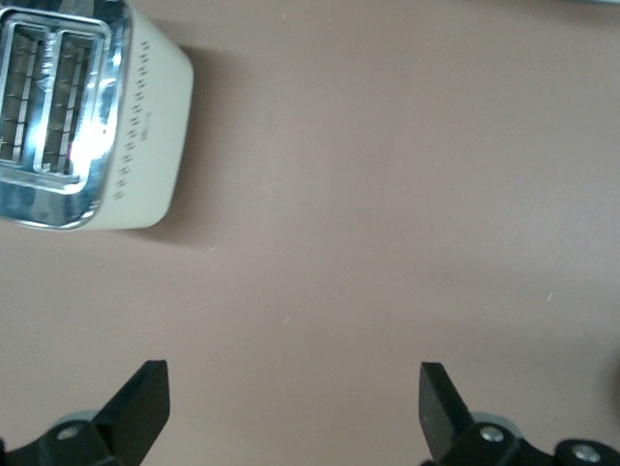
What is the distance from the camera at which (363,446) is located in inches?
22.47

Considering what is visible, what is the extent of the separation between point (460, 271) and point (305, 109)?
0.293 m

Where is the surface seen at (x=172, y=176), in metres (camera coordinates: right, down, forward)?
(-0.177, -0.072, 0.552)

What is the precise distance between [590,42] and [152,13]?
0.576 m

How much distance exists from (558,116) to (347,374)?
429 mm

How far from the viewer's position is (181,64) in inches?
20.61

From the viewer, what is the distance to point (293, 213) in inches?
22.46

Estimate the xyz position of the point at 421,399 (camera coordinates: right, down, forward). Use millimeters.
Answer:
(39, 59, 150)

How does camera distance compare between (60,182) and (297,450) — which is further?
(297,450)

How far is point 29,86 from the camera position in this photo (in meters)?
0.448

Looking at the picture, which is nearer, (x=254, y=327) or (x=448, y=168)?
(x=448, y=168)

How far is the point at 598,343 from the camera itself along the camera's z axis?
528 millimetres

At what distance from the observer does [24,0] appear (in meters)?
0.418

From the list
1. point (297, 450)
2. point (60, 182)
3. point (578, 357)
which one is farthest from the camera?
point (297, 450)

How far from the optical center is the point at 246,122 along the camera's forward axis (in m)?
0.574

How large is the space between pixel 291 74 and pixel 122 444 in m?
0.519

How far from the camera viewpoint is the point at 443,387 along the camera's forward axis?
130 millimetres

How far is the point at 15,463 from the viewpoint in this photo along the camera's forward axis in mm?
106

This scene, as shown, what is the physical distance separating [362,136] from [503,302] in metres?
0.281

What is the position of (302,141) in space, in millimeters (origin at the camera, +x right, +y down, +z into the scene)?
(-10, -121, 565)

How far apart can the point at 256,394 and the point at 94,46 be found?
18.08 inches

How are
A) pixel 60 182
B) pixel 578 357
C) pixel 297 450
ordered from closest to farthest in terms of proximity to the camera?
pixel 60 182, pixel 578 357, pixel 297 450
